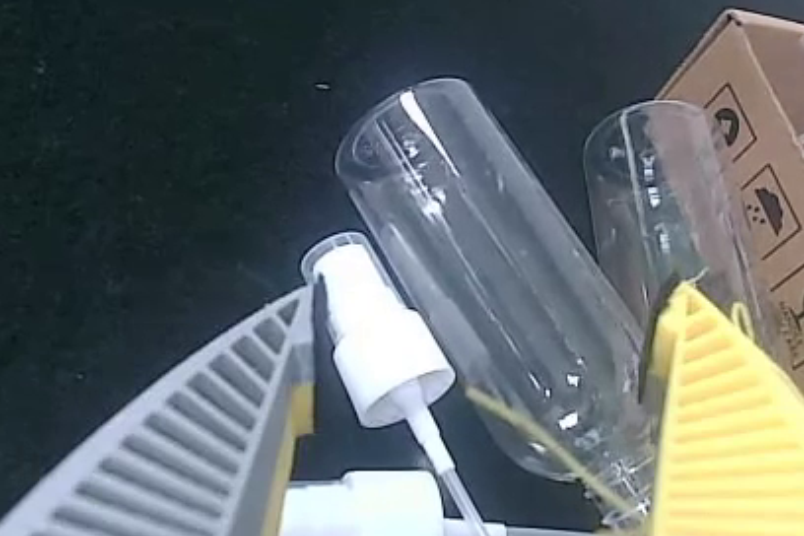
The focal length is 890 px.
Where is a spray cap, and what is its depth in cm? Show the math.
Position in the image: (395, 369)
Opposite edges: (332, 248), (414, 412)
Size in pixels = √((414 - 332)² + (412 - 248)²) = 183 px
Real size ≈ 4.2 cm
Distance = focal length · real size / size in pixels = 890 · 4.2 / 183 = 20.4 cm
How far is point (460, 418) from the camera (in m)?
0.21
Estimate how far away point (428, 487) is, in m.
0.18
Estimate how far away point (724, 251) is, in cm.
22.9
